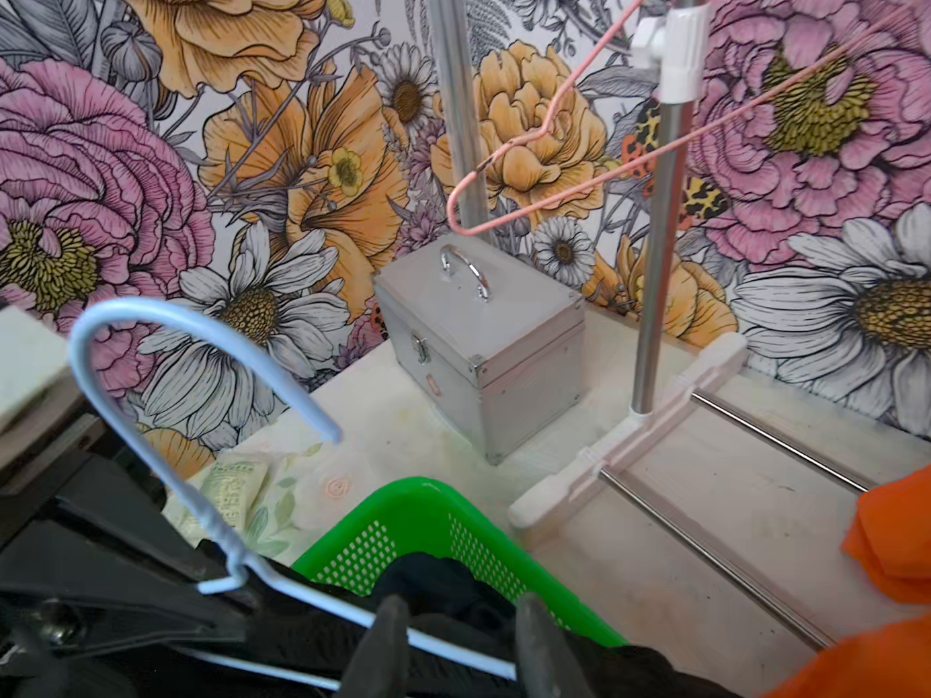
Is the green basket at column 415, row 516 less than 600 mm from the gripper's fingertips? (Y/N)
Y
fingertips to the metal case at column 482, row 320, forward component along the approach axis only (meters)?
about 0.41 m
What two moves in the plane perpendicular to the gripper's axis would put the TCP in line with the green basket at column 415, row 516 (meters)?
left by 0.05 m, down by 0.25 m
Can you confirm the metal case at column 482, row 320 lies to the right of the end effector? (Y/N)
Y
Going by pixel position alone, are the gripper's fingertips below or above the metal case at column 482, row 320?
below
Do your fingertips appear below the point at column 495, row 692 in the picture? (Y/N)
N
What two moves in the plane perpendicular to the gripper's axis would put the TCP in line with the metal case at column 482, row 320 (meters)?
right by 0.02 m, down by 0.10 m
